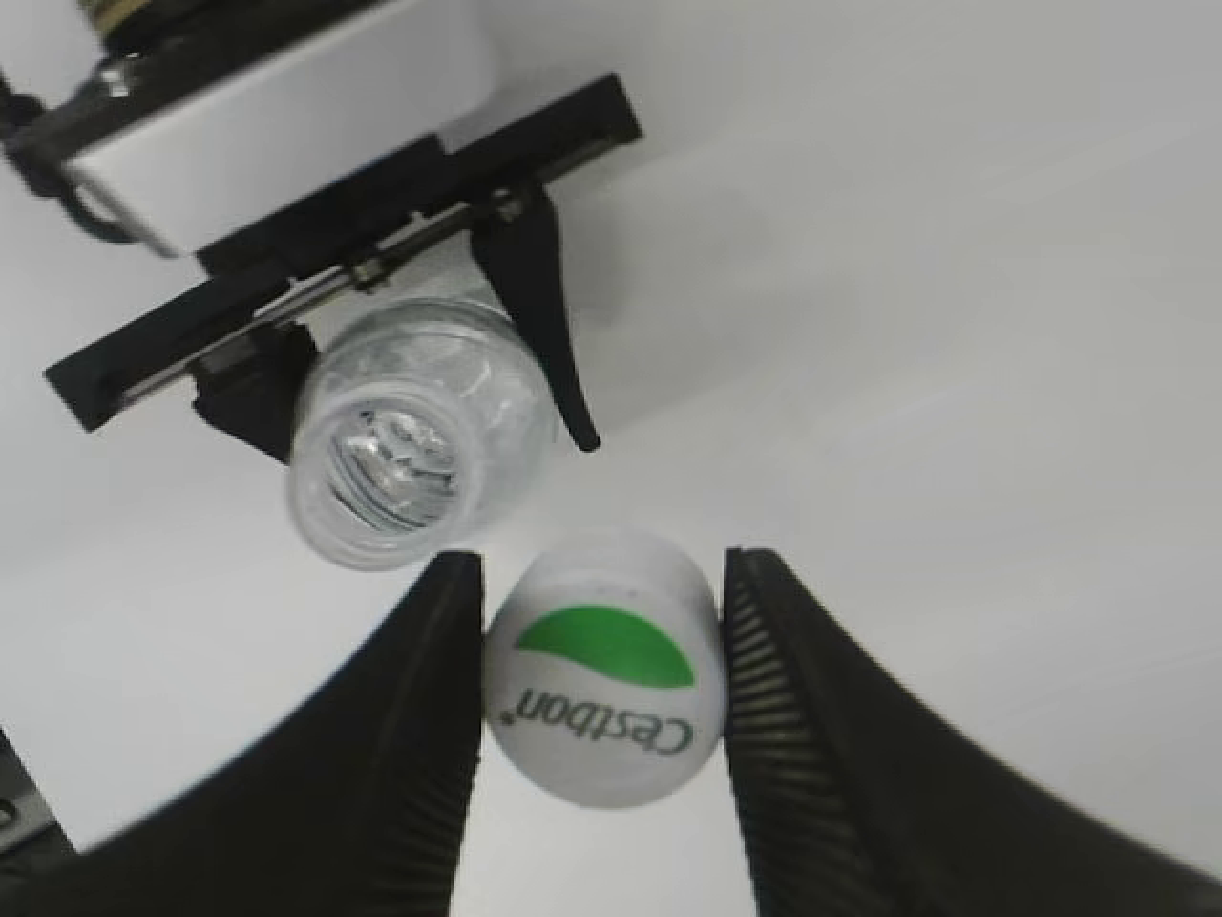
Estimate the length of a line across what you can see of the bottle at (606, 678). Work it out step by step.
Physical span ≈ 3.4 cm
Edges: (606, 532), (606, 807)
Span in the image = 807 - 532 = 275 px
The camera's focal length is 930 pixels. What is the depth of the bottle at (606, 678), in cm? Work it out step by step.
Distance from the camera = focal length * physical span / span in the image = 930 * 3.4 / 275 = 11.5 cm
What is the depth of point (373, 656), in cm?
9.1
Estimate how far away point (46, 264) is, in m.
0.301
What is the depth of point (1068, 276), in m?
0.323
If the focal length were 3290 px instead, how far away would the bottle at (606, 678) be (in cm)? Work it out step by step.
Distance from the camera = focal length * physical span / span in the image = 3290 * 3.4 / 275 = 40.7 cm
